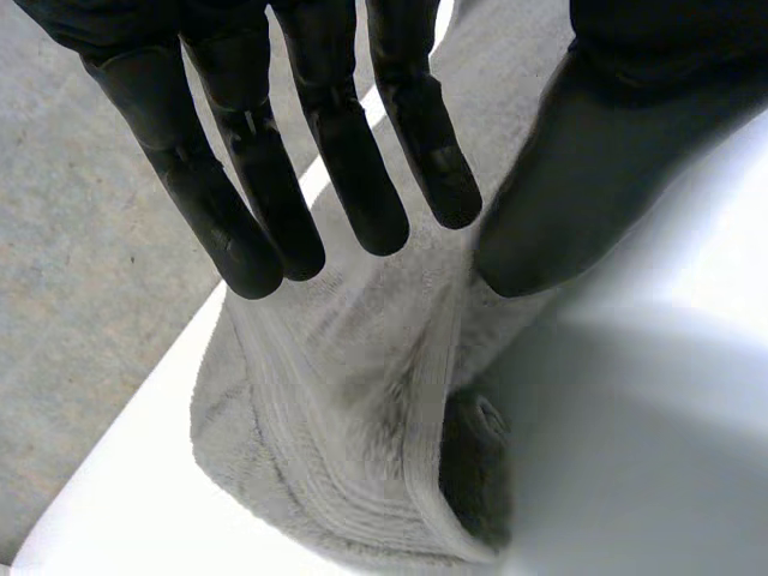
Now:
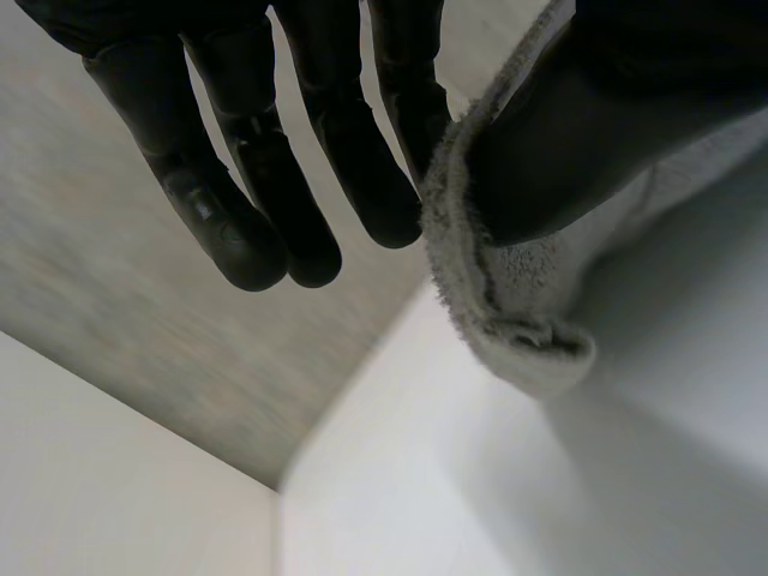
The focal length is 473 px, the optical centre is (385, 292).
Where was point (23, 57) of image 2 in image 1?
out of view
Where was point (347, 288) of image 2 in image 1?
[100, 320]
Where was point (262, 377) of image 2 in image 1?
out of view
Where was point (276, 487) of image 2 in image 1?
[6, 561]
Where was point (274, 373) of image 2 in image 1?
[3, 424]
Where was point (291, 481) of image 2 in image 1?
[23, 551]
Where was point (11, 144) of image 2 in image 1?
out of view
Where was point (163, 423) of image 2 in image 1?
out of view
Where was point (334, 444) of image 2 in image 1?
[74, 500]
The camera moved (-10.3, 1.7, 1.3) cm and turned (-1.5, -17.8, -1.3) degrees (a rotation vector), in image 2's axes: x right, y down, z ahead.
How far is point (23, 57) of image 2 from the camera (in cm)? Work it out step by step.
Match in image 1: out of view, so can't triangulate
Depth ≈ 51.3 cm
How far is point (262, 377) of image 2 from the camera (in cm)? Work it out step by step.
Match in image 1: out of view, so can't triangulate
Depth ≈ 61.7 cm
